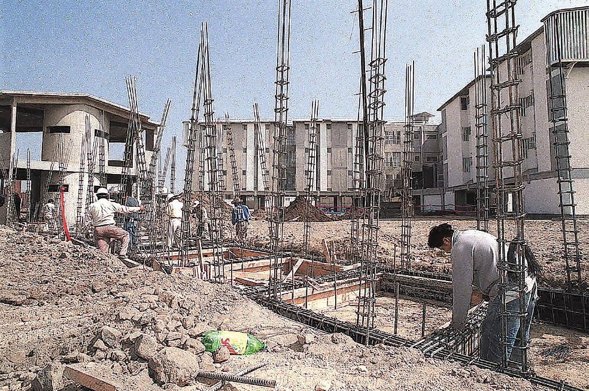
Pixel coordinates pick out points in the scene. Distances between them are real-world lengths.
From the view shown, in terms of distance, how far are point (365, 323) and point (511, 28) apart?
326cm

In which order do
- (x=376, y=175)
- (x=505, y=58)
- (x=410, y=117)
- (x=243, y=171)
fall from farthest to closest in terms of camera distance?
(x=243, y=171)
(x=410, y=117)
(x=376, y=175)
(x=505, y=58)

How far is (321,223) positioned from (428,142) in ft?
61.5

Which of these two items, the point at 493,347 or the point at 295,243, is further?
the point at 295,243

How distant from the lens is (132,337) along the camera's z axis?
2.71 meters

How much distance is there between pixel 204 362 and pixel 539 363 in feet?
10.1

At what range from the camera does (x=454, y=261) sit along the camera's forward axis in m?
3.04

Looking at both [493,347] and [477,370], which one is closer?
[477,370]

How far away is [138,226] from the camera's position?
32.4 feet

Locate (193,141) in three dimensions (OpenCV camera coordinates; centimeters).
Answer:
(-182, -98, 719)

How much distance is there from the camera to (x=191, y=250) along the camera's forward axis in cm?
868

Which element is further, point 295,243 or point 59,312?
point 295,243

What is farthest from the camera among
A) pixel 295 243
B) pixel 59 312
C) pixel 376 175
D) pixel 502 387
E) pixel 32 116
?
pixel 32 116

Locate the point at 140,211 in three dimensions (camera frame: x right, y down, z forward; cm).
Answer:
(-413, 44, 1071)

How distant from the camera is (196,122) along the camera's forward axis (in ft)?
23.6

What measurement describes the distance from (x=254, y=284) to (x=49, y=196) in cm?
1549

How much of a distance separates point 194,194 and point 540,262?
1808 cm

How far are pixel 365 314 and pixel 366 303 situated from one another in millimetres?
150

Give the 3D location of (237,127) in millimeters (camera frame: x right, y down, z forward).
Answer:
(-4492, -5339, 31312)

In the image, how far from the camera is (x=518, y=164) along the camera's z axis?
2680mm

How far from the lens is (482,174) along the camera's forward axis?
2108 cm

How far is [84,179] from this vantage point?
17.9 metres

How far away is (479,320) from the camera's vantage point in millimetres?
3717
